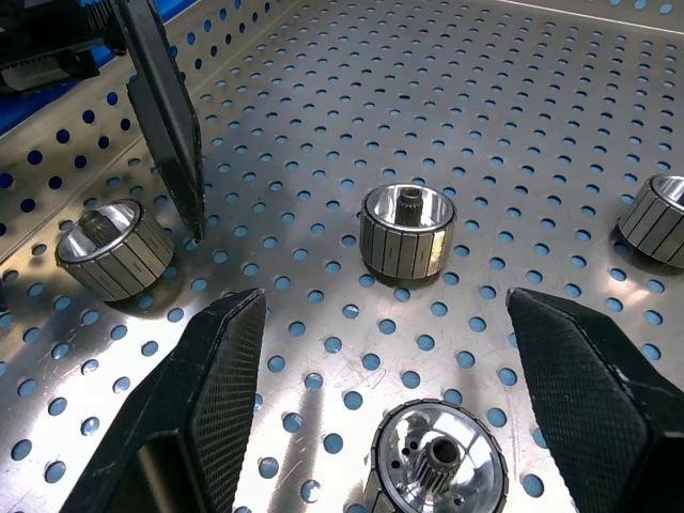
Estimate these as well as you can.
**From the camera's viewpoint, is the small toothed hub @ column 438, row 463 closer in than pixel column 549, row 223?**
Yes.

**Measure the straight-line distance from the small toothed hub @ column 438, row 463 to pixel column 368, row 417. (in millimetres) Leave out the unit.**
41

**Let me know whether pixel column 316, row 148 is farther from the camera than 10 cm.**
Yes.

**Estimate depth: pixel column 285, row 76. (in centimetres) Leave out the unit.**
25.5

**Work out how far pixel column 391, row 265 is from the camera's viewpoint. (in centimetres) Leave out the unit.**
16.1

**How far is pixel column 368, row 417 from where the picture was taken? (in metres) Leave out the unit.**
0.142

